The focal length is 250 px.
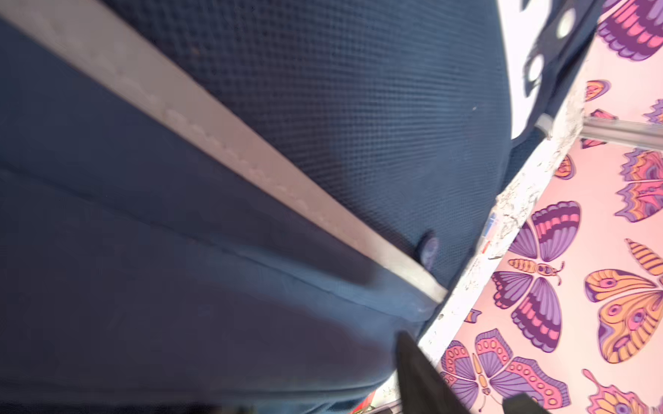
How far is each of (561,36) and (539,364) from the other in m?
0.658

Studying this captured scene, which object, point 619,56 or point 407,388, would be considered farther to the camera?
point 619,56

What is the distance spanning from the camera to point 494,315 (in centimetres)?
62.9

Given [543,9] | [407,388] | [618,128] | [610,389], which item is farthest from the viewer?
[618,128]

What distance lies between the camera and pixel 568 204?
600 mm

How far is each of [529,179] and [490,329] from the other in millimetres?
361

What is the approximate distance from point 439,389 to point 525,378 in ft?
2.296

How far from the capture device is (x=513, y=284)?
622 mm

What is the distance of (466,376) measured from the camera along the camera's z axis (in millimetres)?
628

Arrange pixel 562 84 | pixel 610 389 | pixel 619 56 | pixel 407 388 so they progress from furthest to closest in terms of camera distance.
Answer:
pixel 610 389 → pixel 619 56 → pixel 562 84 → pixel 407 388

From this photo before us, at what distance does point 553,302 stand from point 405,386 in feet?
2.263

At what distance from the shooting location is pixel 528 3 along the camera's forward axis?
0.105 metres

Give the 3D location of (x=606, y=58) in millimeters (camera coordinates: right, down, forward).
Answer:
(496, -251, 448)

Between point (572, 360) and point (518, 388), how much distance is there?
12.1 centimetres

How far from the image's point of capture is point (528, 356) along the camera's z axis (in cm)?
56.6

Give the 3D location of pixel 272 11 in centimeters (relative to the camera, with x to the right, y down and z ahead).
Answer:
(-1.2, -3.8, 5.1)

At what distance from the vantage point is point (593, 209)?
1.865 feet

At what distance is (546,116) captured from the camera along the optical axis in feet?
0.655

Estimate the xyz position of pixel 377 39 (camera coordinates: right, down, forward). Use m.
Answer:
(0.011, -0.039, 0.061)

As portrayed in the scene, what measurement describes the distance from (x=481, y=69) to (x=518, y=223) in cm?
59.3

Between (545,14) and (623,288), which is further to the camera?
(623,288)

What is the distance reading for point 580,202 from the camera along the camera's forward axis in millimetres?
586

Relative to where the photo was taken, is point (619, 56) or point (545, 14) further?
point (619, 56)
